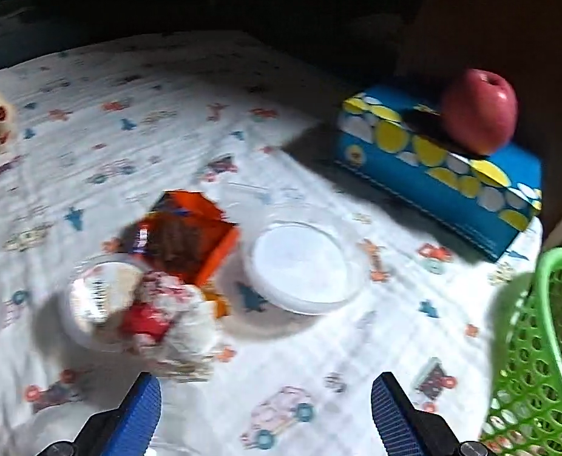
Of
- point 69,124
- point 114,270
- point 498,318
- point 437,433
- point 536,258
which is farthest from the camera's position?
point 69,124

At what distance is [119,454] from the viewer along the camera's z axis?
7.0 cm

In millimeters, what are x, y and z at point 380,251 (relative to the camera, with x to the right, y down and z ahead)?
(91, 21, 336)

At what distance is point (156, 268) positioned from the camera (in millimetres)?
253

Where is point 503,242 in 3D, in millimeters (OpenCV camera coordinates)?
(230, 7, 338)

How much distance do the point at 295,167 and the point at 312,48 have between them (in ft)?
1.406

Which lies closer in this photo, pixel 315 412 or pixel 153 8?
pixel 315 412

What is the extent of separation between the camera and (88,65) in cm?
53.5

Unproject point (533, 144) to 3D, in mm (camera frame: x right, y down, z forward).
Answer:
(326, -121, 397)

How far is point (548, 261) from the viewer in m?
0.293

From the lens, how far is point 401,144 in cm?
35.3

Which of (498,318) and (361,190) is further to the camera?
(361,190)

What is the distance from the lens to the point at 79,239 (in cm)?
28.4

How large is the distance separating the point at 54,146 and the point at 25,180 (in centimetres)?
6.6

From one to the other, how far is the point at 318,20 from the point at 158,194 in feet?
1.774

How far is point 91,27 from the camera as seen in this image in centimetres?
55.2

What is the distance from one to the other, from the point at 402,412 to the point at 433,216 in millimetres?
327

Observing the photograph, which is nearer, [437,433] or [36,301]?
[437,433]

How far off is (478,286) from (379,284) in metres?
0.110

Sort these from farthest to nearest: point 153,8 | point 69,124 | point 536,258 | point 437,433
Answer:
point 153,8
point 69,124
point 536,258
point 437,433

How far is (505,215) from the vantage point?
1.041 ft

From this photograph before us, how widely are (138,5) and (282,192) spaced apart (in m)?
0.537

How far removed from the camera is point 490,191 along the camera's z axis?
31.8 cm
